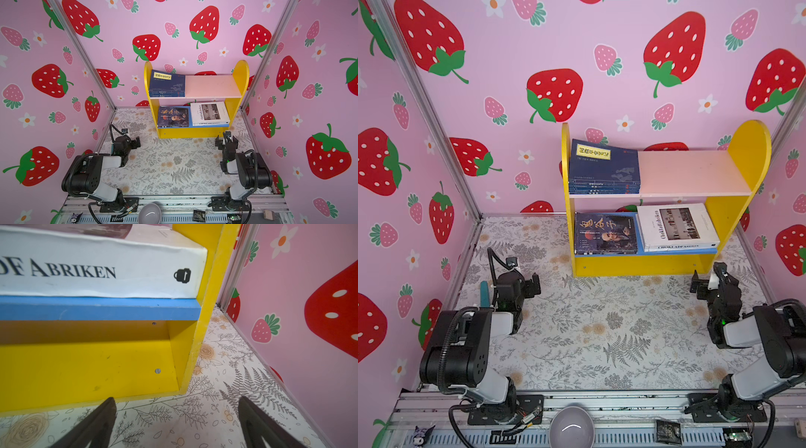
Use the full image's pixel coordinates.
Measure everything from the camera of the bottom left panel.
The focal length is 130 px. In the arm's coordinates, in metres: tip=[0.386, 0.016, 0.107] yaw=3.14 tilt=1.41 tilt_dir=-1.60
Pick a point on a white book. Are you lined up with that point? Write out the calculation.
White book: pixel (97, 272)
Where the gripper would land if lowered straight down: (166, 446)
Error right in the image ≈ -0.064 m
Error up in the image ≈ 0.048 m
Image right, in the arm's axes = (cos(yaw), sin(yaw)) = (cos(3.14), sin(3.14)) = (-1.000, 0.002)
Image up, in the arm's axes = (-sin(yaw), cos(yaw)) = (-0.002, -1.000)
Move = error right × image right + error up × image up = -0.064 × (-1.000, 0.002) + 0.048 × (-0.002, -1.000) = (0.064, -0.048) m
Goal = tip + move = (0.386, 0.016) + (0.064, -0.048) = (0.450, -0.032) m
Distance to move = √(0.064² + (-0.048)²) = 0.080 m
Lined up (within 0.02 m)? 0.080 ≥ 0.02, so no
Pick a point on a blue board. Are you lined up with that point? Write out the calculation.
Blue board: pixel (97, 309)
Where the gripper would land if lowered straight down: (166, 446)
Error right in the image ≈ -0.065 m
Error up in the image ≈ 0.041 m
Image right, in the arm's axes = (cos(yaw), sin(yaw)) = (cos(3.14), sin(3.14)) = (-1.000, 0.002)
Image up, in the arm's axes = (-sin(yaw), cos(yaw)) = (-0.002, -1.000)
Move = error right × image right + error up × image up = -0.065 × (-1.000, 0.002) + 0.041 × (-0.002, -1.000) = (0.065, -0.041) m
Goal = tip + move = (0.386, 0.016) + (0.065, -0.041) = (0.451, -0.025) m
Distance to move = √(0.065² + (-0.041)²) = 0.077 m
Lined up (within 0.02 m)? 0.077 ≥ 0.02, so no
